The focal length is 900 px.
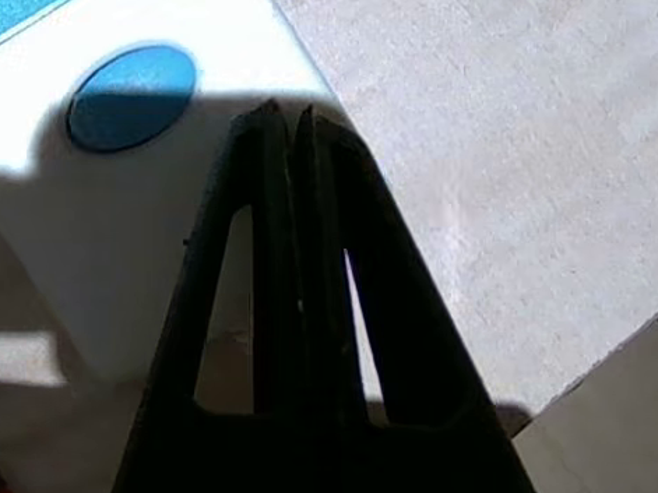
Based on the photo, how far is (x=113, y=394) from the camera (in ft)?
0.522

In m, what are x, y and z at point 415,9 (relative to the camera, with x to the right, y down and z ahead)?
(0.016, -0.045, 0.172)

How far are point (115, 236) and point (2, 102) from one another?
2.6 centimetres

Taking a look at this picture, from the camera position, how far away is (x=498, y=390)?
0.180 metres

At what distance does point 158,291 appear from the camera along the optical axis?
0.133m

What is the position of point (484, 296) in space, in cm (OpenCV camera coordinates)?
(2.9, 0.9, 17.8)

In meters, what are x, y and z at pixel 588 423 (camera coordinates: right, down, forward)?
(0.287, 0.197, 1.078)

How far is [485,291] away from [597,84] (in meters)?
0.045

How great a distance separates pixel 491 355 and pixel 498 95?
50 millimetres

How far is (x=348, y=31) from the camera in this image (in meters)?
0.170

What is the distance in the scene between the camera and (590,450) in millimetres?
1082

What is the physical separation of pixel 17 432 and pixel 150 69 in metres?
0.073

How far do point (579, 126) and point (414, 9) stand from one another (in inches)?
1.54

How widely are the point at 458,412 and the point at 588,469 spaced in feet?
3.486

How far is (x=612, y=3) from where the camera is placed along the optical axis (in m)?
0.179

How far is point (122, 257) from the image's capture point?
131 mm

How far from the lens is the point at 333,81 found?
17.0 centimetres

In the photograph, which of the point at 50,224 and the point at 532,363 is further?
the point at 532,363

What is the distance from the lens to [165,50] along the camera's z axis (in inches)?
5.05

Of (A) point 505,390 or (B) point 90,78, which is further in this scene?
(A) point 505,390

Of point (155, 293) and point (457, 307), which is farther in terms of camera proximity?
point (457, 307)
